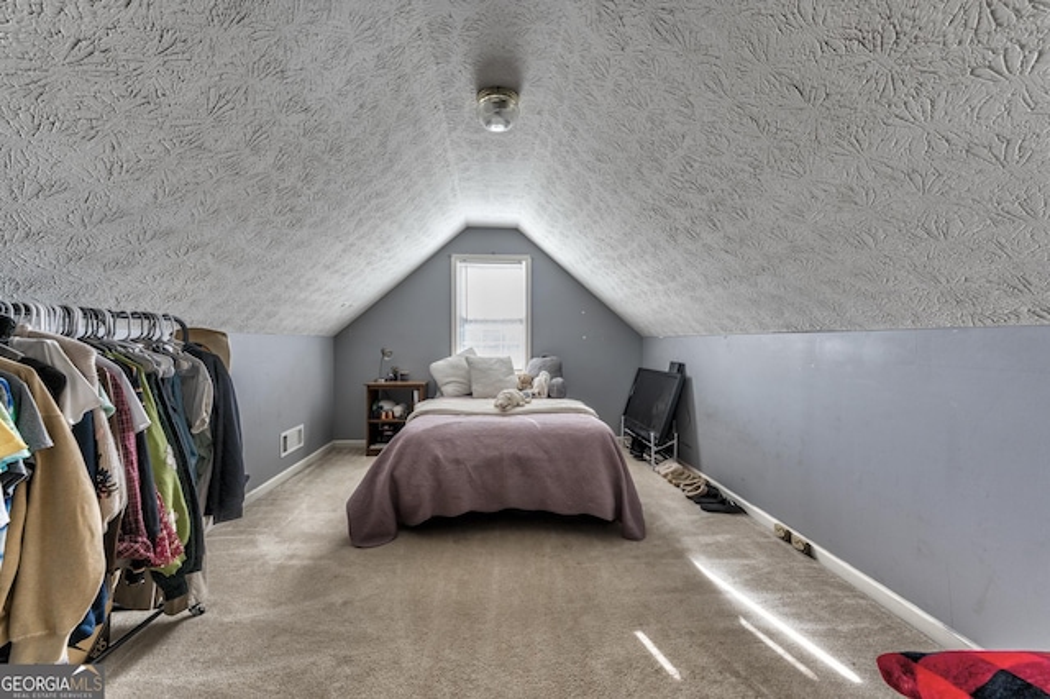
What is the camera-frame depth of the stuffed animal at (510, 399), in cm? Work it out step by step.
Edge pixels: (493, 404), (532, 395)
Real span across the line of sight ≈ 26.7 cm
Span in the image = √((532 − 493)² + (404 − 395)²) = 40 px
Focal length ≈ 460 px
Distance = focal length × real span / span in the image = 460 × 26.7 / 40 = 307.1 cm
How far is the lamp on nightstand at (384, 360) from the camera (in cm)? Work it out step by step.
Edge pixels: (386, 347), (383, 380)
Real span across the line of sight ≈ 33.4 cm
Span in the image = √((386 − 383)² + (380 − 347)²) = 33 px
Distance = focal length × real span / span in the image = 460 × 33.4 / 33 = 465.6 cm
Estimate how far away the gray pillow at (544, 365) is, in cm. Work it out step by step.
Edge pixels: (526, 366), (562, 366)
Real span across the line of sight ≈ 36.1 cm
Span in the image = 562 − 526 = 36 px
Distance = focal length × real span / span in the image = 460 × 36.1 / 36 = 461.3 cm
